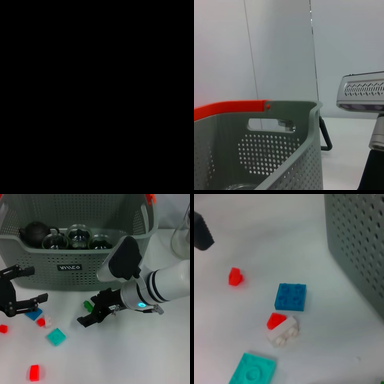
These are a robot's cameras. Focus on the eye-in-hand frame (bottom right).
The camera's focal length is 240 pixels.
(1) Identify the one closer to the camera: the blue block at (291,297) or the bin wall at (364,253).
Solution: That's the bin wall.
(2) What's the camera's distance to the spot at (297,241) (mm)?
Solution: The camera is 336 mm from the spot at (297,241).
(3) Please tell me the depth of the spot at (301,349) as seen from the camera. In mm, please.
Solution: 230 mm from the camera.
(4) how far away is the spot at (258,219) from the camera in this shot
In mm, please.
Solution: Maybe 383 mm.
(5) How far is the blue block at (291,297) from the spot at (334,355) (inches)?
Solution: 3.1 in or so.
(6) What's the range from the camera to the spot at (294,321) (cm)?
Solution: Somewhere near 23.8 cm.
